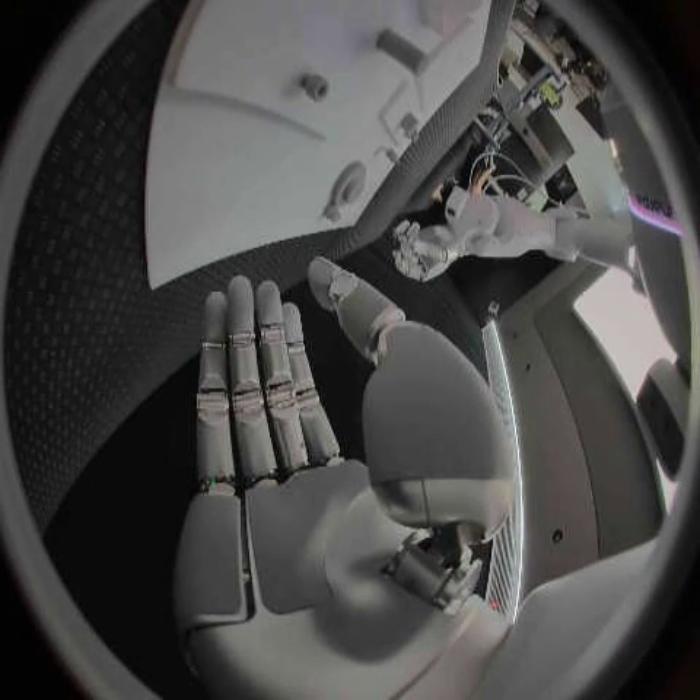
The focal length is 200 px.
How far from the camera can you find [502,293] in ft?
7.67

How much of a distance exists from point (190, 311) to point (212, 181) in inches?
4.71

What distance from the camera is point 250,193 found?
0.422ft

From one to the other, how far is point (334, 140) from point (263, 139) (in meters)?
0.09

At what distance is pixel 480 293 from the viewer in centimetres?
252.4

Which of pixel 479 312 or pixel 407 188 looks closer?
pixel 407 188

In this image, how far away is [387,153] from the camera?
0.826 ft

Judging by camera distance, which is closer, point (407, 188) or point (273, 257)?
point (273, 257)

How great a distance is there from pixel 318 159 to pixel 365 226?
1.218 feet

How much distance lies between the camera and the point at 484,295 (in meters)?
2.50

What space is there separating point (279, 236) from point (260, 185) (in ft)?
0.27

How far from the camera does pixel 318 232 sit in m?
0.30

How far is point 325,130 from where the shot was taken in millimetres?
134

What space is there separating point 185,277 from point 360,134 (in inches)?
8.61

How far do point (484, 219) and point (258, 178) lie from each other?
0.39 metres

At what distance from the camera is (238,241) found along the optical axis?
16.0cm

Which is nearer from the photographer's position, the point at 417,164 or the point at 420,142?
the point at 420,142

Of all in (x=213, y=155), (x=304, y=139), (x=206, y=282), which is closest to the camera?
(x=213, y=155)

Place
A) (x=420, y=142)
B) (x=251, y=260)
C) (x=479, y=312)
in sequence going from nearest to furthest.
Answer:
(x=251, y=260), (x=420, y=142), (x=479, y=312)

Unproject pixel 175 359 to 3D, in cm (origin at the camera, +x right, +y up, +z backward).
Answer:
(-21.0, -1.1, -19.0)

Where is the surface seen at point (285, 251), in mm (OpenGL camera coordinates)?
(-84, 110, -258)

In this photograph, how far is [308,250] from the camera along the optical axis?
1.065ft

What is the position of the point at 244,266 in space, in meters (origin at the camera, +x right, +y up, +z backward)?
(-0.115, 0.076, -0.201)
